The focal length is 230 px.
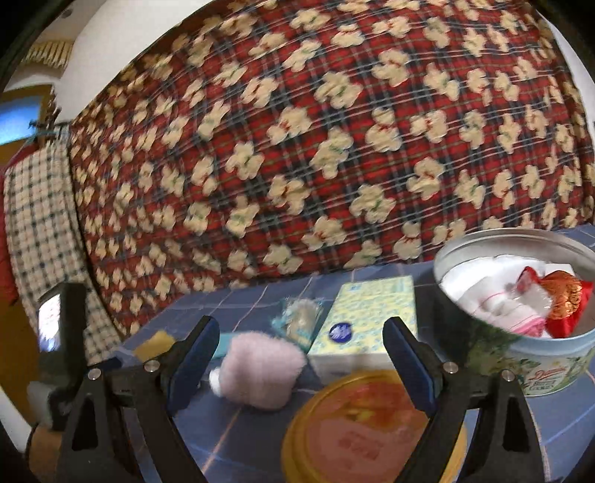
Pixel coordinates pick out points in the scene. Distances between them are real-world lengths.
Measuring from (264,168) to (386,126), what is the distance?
0.741 ft

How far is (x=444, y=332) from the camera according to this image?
18.7 cm

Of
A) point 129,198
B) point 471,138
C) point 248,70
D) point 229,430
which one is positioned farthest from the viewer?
point 129,198

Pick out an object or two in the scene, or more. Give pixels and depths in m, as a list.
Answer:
- fluffy pink cloth [262,372]: 0.177 m
- red floral plaid blanket [316,130]: 0.341 m
- round gold-rimmed lid [368,427]: 0.100 m

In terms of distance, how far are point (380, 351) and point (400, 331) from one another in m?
0.08

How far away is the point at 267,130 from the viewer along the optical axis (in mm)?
358

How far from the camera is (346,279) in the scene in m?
0.41

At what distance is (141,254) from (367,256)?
2.163ft

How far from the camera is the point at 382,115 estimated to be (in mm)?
310

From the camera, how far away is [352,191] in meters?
0.37

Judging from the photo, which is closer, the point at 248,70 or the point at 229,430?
the point at 229,430

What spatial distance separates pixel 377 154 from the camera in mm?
340

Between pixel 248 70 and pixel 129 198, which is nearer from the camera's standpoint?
pixel 248 70

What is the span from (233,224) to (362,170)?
266 millimetres

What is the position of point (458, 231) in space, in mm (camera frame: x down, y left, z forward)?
(-47, -308, 366)

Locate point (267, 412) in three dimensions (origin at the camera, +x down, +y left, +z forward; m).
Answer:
(0.149, 0.031, 0.180)

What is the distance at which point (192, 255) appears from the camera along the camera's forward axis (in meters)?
0.52

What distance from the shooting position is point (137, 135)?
422 mm
